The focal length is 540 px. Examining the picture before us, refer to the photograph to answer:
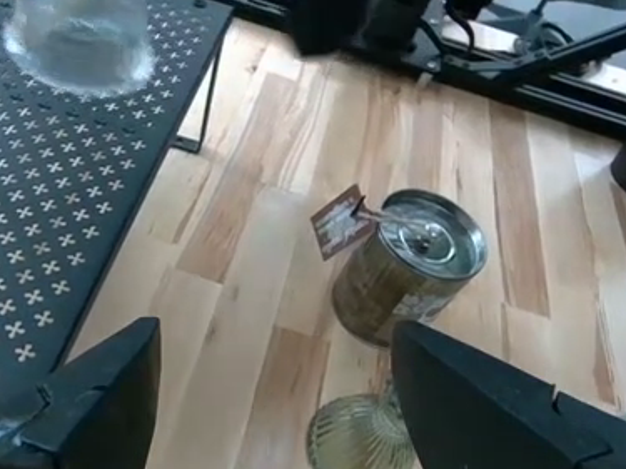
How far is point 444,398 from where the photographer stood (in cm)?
8.9

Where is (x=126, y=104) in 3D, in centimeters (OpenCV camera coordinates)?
(-10.5, -7.3, 29.6)

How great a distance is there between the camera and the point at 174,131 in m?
0.30

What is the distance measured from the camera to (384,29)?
65.3 centimetres

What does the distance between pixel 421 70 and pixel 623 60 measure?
0.39 m

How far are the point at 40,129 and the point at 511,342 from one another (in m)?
0.38

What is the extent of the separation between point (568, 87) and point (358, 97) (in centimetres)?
28.7

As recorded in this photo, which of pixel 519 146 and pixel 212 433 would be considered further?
pixel 519 146

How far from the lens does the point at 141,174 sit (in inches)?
10.46

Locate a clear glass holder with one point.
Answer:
[80,22]

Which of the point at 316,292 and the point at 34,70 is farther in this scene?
the point at 316,292

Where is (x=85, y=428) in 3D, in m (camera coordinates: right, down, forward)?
(-0.028, 0.024, 0.062)

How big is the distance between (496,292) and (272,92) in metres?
0.30

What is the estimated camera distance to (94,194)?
0.25 m

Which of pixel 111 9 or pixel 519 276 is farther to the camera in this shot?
pixel 519 276

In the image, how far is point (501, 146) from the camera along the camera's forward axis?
63.8 cm

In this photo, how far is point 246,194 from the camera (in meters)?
0.47

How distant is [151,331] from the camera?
0.10 meters
